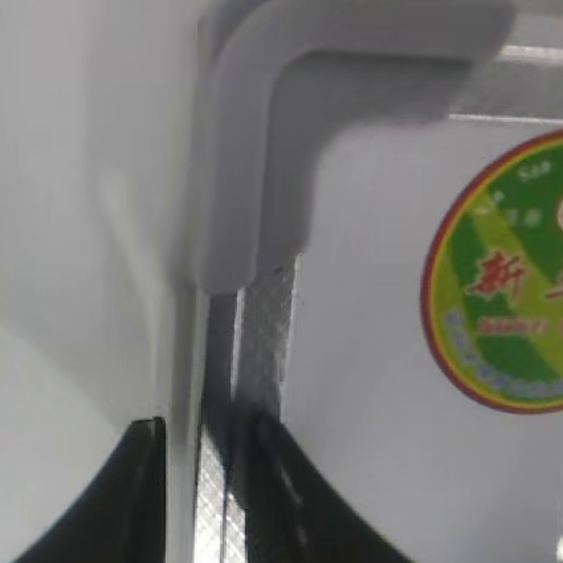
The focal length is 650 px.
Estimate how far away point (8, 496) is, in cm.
12.5
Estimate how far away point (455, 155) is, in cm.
11.4
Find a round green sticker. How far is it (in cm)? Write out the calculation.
Position in the image: (531, 272)
Edge pixels: (519, 145), (519, 411)
Span in the image = 411 - 145 = 266 px
Actual span ~ 5.3 cm
Depth = focal length * actual span / span in the image = 650 * 5.3 / 266 = 13.0 cm
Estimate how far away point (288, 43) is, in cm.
10.1
